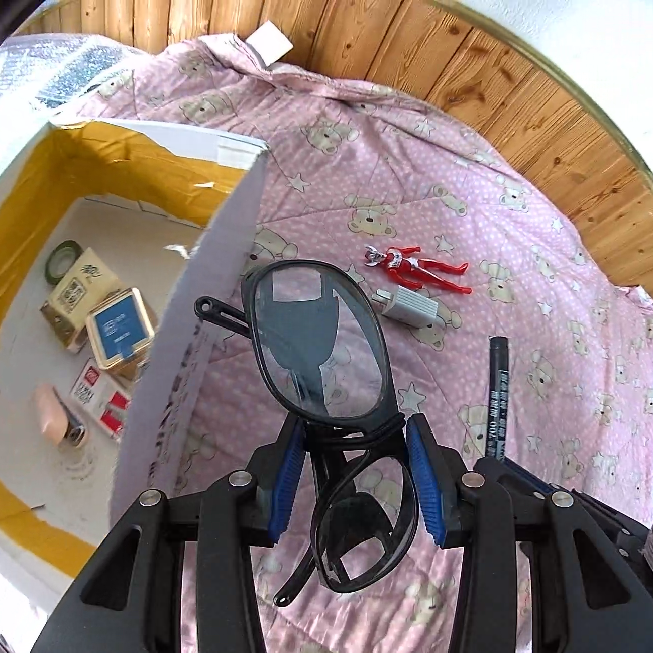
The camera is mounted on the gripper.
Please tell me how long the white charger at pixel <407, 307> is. roughly 6.2 cm
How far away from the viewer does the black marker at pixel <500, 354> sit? roughly 18.8 cm
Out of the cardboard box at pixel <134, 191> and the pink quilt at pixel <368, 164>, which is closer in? the cardboard box
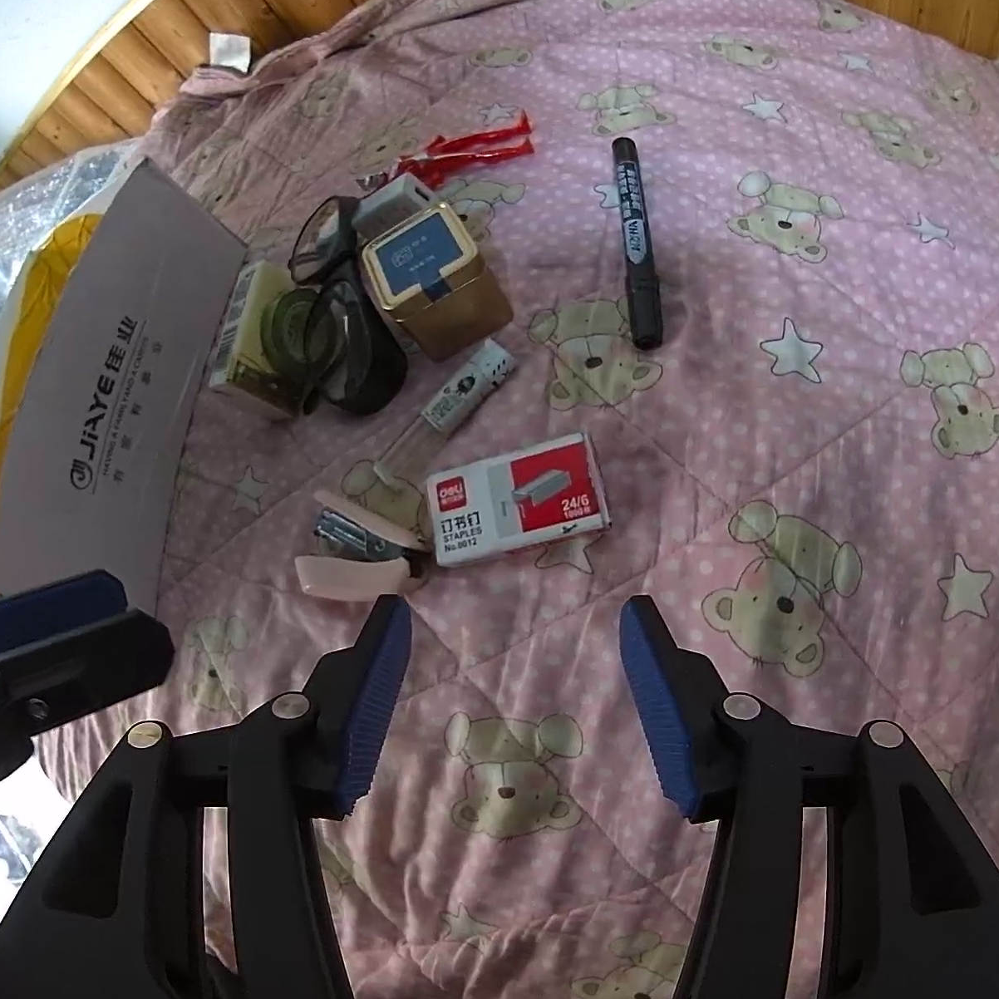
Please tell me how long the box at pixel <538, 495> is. roughly 7.0 cm
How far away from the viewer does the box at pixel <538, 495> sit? roughly 19.4 cm
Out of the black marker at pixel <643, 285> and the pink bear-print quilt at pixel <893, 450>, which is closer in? the pink bear-print quilt
